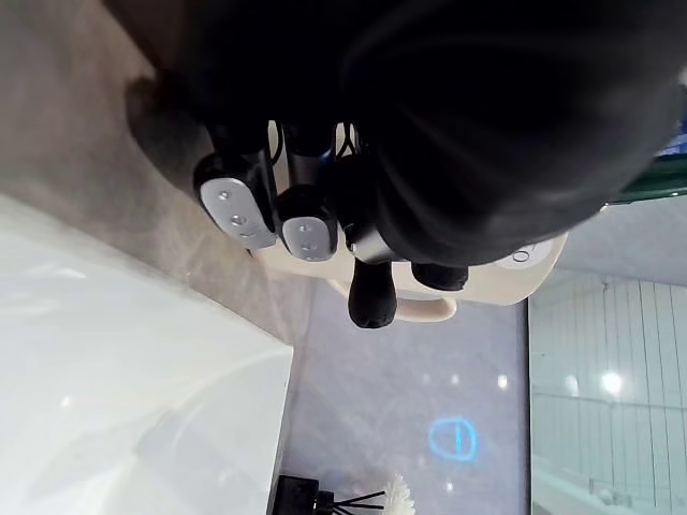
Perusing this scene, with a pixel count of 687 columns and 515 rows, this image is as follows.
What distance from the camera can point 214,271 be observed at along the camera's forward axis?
0.151 m

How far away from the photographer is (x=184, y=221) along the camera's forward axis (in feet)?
0.420

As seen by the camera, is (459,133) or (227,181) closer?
(459,133)

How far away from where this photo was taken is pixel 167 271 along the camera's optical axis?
12.2 centimetres

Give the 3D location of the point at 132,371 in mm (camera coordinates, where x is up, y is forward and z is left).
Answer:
(-41, 129, 87)

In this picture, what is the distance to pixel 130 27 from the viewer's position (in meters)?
0.081

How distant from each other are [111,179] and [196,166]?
2.8cm

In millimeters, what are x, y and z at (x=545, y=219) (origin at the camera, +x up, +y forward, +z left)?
(9, 61, -36)

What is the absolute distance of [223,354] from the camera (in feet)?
0.785

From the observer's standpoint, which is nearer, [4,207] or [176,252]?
[4,207]

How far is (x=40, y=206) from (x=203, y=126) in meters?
0.061

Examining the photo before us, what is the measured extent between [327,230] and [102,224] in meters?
0.064

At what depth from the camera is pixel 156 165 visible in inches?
4.23

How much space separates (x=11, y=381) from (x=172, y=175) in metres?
0.074

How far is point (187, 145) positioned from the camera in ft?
0.383

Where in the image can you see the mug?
(530,269)

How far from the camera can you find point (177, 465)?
0.255m

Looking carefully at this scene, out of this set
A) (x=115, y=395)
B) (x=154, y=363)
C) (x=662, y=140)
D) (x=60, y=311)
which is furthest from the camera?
(x=154, y=363)
